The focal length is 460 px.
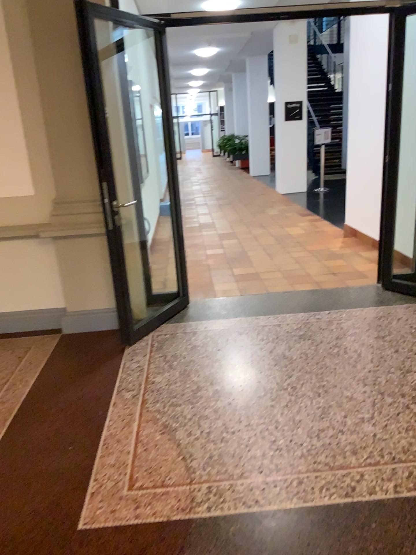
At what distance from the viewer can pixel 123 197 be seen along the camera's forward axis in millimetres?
3656

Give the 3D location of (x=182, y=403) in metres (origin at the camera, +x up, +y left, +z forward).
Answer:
(-0.76, 0.15, 2.67)

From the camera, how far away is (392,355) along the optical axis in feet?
10.0

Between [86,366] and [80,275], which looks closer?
[86,366]

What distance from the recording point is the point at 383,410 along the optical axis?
8.15 ft

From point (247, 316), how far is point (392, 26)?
100 inches

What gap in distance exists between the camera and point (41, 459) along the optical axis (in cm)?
227

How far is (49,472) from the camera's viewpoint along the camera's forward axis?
218cm

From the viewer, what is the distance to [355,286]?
4.31 m

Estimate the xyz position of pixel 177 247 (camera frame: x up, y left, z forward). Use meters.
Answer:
(0.20, 0.25, 3.86)

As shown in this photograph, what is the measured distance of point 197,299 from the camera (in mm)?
4316

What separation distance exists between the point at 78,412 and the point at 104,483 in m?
0.65

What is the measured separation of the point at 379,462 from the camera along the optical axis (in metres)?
2.11

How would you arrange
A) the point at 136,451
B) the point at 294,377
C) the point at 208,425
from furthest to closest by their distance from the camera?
1. the point at 294,377
2. the point at 208,425
3. the point at 136,451

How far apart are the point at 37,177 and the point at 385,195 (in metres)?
2.84

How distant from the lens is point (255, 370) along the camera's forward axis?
2986 mm

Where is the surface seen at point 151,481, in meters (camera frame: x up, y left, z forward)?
(-0.95, 0.25, 2.08)

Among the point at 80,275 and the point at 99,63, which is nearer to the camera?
the point at 99,63

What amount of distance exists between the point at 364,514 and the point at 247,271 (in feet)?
10.7

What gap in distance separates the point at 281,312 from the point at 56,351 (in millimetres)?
1836

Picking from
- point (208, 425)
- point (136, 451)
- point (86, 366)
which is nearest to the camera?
point (136, 451)

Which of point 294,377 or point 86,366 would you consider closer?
point 294,377

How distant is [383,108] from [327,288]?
5.31 feet
